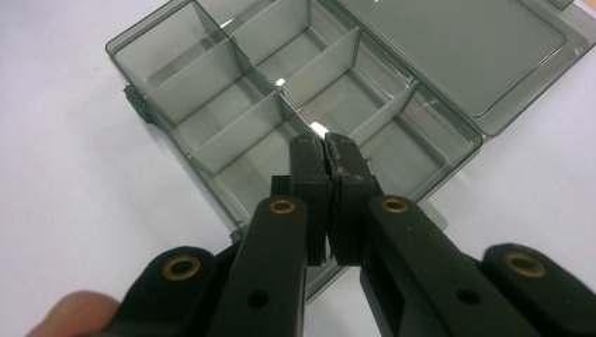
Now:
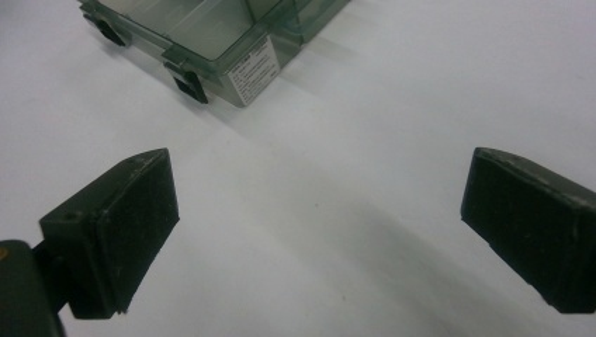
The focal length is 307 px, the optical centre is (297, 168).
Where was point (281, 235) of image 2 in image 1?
out of view
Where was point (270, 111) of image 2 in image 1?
[332, 301]
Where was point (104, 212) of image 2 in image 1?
on the gripper
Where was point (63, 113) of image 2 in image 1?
[96, 207]
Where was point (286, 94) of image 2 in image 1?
[351, 284]
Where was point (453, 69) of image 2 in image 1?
hidden
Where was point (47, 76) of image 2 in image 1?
[71, 136]
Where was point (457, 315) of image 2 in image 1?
out of view
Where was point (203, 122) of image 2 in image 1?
hidden
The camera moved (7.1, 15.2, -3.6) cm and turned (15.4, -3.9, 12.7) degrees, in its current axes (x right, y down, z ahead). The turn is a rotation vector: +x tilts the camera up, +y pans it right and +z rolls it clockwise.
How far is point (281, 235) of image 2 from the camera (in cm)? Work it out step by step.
Same point in image 1: out of view, so can't triangulate
Depth ≈ 15.0 cm
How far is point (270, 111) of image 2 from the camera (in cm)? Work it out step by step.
Same point in image 1: (332, 301)
Lens distortion: small
Without the rotation = (332, 301) rotated by (-15.4, 3.9, -12.7) degrees = (406, 401)
Disparity in y = 401 - 111 = 290 px
Pixels from centre = 401 - 168 = 233 px
Depth = (focal length * move down - pixels from centre * move ahead) / disparity = (307 * 15.2 - 233 * (-3.6)) / 290 = (4666.4 - (-838.8)) / 290 = 5505.2 / 290 = 19.0 cm
